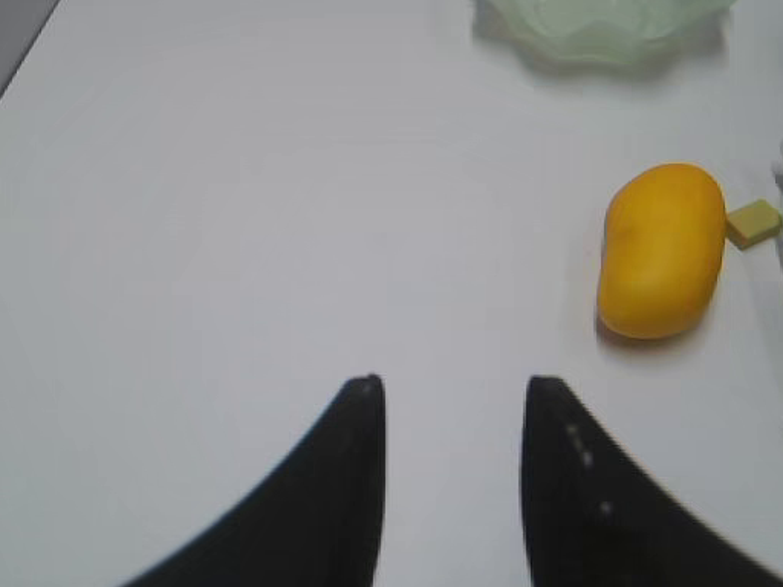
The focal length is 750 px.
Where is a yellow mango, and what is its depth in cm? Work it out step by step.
Location: (666, 219)
Opposite edges: (604, 245), (720, 257)
Apparent size = sqrt((720 - 604)^2 + (257 - 245)^2) = 117 px
Real size: about 5.9 cm
Depth = focal length * real size / apparent size = 750 * 5.9 / 117 = 37.8 cm
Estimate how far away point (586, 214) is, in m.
0.466
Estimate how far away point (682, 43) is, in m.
0.586
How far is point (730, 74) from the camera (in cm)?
56.1
